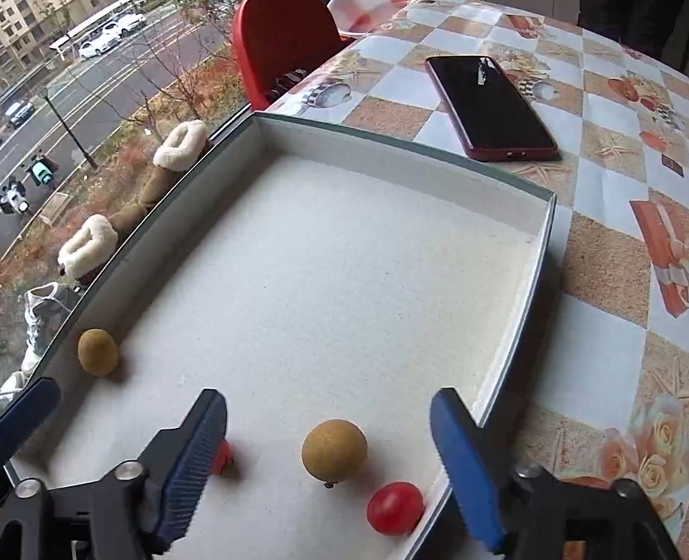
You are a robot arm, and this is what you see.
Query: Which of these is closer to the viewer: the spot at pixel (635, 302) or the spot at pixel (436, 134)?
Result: The spot at pixel (635, 302).
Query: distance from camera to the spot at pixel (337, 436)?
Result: 5.1 inches.
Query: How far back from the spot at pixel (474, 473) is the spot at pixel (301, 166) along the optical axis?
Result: 6.9 inches.
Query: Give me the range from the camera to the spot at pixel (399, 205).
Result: 8.8 inches.
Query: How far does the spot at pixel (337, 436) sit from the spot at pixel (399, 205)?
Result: 5.6 inches.
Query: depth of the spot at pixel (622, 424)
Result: 5.4 inches.
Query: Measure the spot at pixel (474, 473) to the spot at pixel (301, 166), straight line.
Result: 8.9 inches.
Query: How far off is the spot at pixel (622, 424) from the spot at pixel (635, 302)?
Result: 2.9 inches.
